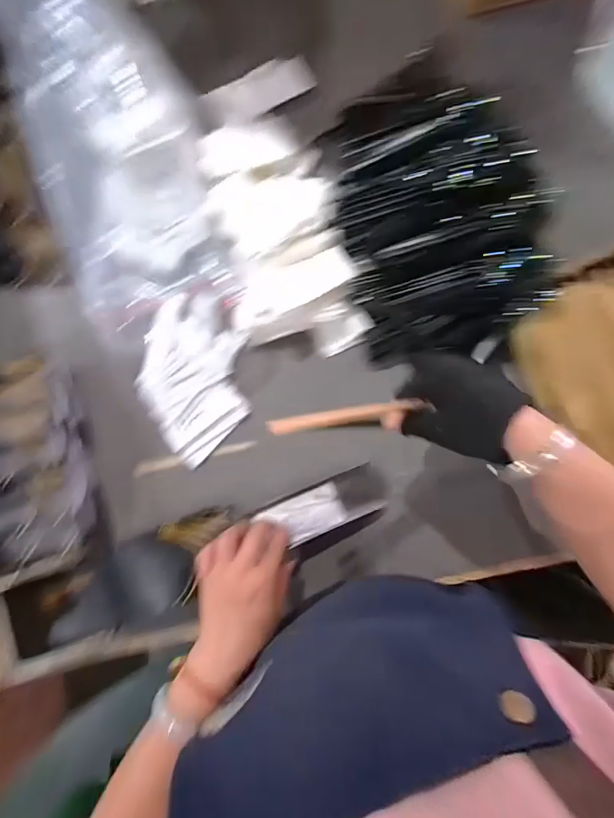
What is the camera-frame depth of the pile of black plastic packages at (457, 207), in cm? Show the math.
Edge pixels: (428, 50), (428, 350)
Physical size across the view ≈ 33.3 cm
Apparent size = 350 - 50 = 300 px
Focal length ≈ 400 px
Depth = focal length × physical size / apparent size = 400 × 33.3 / 300 = 44.4 cm
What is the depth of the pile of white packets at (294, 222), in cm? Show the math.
Edge pixels: (257, 120), (323, 356)
Physical size across the view ≈ 29.1 cm
Apparent size = √((323 - 257)² + (356 - 120)²) = 245 px
Depth = focal length × physical size / apparent size = 400 × 29.1 / 245 = 47.5 cm
